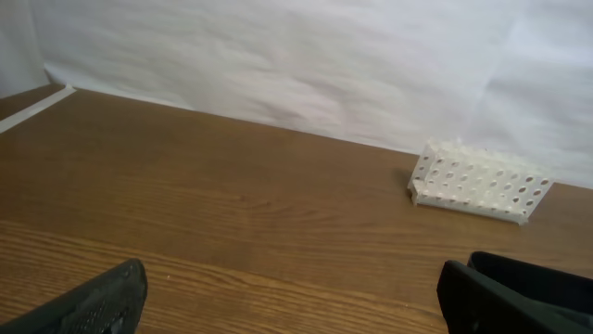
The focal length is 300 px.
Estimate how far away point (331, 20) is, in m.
0.526
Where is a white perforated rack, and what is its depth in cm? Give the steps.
Pixel: (470, 180)
Opposite edges: (474, 213), (486, 151)
Size in the image = √((486 − 474)² + (213 − 151)²) = 63 px
Actual size ≈ 9.9 cm
Distance from the camera = focal length × actual size / size in the image = 300 × 9.9 / 63 = 47.1 cm
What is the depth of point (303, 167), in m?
0.520
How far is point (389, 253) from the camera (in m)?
0.370
